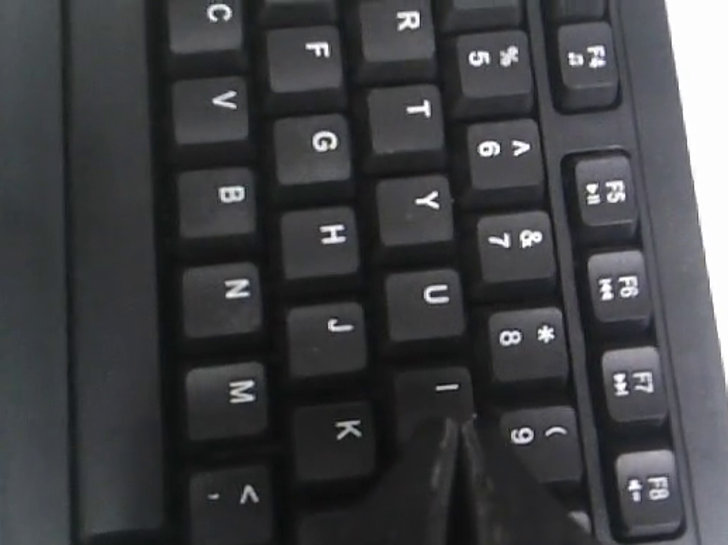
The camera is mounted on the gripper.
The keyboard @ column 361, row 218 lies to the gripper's left.
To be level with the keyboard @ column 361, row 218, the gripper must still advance 1.3 inches.
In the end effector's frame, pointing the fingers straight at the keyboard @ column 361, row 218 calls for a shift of 0.7 inches left and 1.7 inches up.
